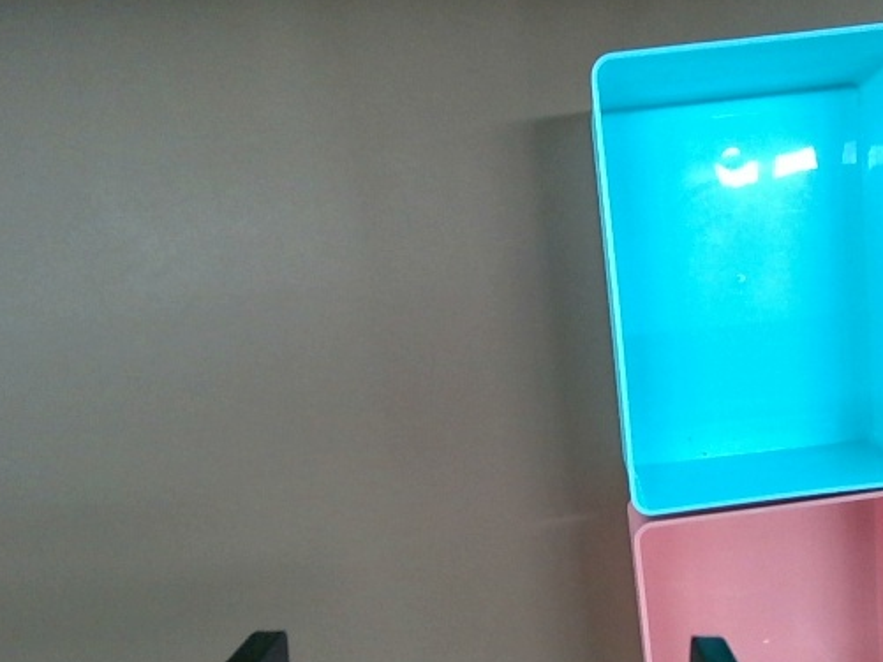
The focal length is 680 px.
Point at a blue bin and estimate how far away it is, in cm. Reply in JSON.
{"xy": [776, 168], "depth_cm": 55.3}
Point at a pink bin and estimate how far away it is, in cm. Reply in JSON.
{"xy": [827, 594], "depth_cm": 61.1}
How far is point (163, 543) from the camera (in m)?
0.593
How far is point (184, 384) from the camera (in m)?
0.572
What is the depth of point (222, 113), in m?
0.539
